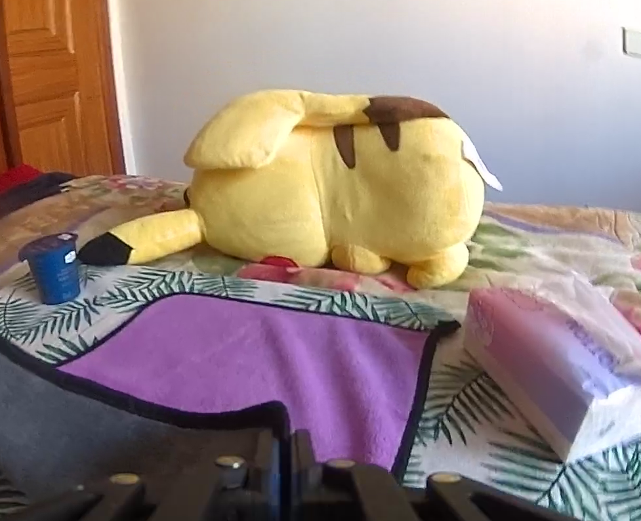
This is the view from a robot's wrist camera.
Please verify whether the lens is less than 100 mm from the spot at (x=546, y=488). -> no
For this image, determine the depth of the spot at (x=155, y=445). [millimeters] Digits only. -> 168
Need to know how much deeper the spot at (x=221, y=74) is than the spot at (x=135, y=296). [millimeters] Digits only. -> 1185
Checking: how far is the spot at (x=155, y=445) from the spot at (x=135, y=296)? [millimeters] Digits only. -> 352
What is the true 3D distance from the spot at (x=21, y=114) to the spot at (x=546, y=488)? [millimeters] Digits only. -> 1717
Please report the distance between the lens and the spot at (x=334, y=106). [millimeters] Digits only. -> 583
